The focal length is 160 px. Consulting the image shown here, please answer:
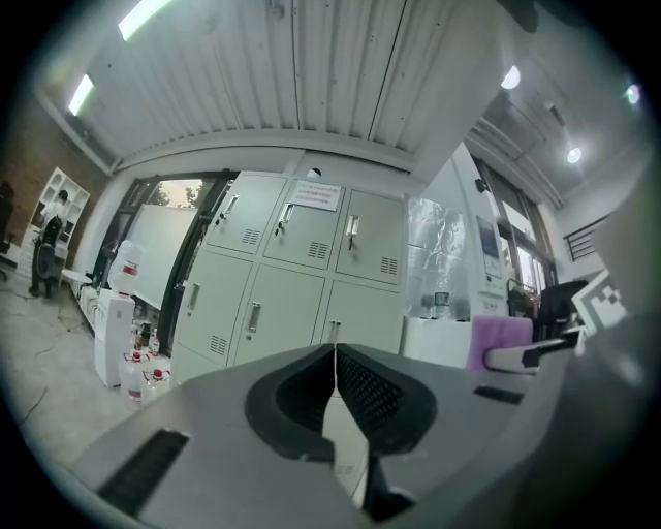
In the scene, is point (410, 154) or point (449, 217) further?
point (410, 154)

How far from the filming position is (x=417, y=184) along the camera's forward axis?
1376 mm

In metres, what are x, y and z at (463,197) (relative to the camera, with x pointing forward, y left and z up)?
(1.417, -1.524, 0.787)

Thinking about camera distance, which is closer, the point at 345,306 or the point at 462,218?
the point at 345,306

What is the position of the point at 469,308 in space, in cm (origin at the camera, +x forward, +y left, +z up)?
(63.5, -70.5, -22.2)

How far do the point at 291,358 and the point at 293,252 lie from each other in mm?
542

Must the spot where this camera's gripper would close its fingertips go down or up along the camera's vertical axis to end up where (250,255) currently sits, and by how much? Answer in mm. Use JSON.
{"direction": "up", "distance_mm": 92}

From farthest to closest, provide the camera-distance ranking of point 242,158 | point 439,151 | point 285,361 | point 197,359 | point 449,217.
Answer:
point 242,158 → point 439,151 → point 449,217 → point 197,359 → point 285,361

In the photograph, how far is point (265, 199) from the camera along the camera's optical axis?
0.662 m

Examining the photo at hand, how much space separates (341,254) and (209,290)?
1.828 feet

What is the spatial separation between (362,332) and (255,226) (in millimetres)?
603

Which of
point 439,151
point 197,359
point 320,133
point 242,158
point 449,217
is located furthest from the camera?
point 242,158

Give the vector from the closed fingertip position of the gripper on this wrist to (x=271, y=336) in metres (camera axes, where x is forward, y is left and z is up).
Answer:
(0.395, 0.225, -0.199)

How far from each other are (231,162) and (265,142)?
0.567m

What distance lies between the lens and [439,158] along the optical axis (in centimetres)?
106.2

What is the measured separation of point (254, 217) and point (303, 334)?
527 mm

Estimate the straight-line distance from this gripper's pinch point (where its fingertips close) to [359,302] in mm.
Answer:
468

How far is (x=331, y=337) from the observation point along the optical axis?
51.9 cm

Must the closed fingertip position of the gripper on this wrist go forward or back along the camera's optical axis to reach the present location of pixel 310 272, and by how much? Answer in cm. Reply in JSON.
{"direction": "forward", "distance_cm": 47.1}

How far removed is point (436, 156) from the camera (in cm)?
105.4

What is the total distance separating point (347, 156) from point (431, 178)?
0.873 metres

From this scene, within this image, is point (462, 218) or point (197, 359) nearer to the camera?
point (197, 359)

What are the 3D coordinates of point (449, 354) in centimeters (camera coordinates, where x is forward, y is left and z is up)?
(48.5, -46.9, -35.9)

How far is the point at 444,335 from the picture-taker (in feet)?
1.656

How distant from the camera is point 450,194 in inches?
55.28

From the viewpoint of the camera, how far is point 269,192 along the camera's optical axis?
2.212 feet

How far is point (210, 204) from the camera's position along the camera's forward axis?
1465 mm
